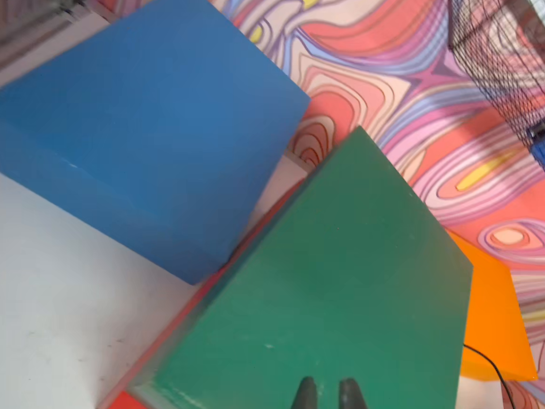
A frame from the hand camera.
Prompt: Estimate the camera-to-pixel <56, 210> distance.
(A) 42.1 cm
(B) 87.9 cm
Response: A

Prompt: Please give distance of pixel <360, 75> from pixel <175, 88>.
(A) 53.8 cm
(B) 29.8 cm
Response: B

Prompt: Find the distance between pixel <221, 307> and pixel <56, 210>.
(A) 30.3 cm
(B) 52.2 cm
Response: A

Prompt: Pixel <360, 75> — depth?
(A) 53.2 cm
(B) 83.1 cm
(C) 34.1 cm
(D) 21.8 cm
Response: A

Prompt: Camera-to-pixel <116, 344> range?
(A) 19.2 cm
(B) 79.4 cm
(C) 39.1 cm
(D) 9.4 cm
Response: C

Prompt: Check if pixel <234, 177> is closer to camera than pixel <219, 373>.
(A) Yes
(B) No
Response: B

